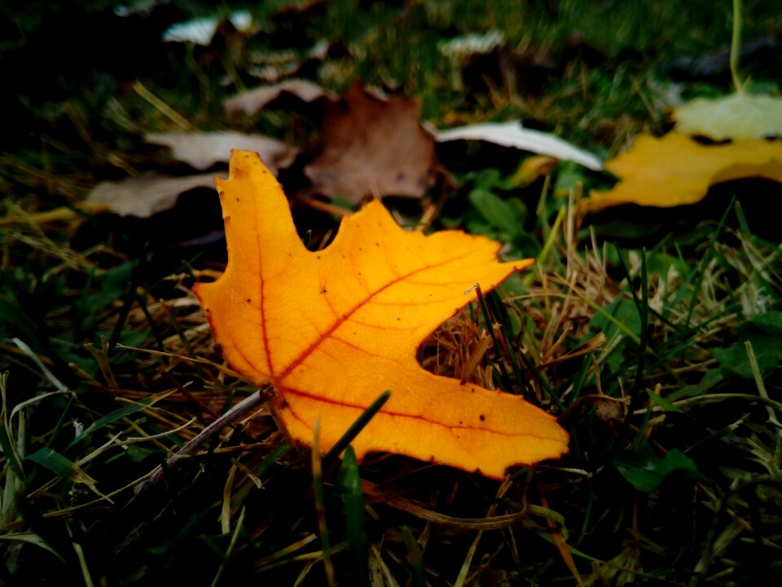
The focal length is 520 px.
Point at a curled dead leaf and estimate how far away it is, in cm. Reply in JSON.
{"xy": [520, 140], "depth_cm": 20.2}
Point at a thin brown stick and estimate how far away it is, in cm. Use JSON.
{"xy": [208, 434], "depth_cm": 10.3}
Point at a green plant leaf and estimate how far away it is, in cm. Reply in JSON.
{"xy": [652, 467], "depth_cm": 11.4}
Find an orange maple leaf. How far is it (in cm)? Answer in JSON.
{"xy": [362, 330], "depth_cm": 11.1}
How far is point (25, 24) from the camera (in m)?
0.206
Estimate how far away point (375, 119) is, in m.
0.211
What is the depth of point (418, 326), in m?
0.112
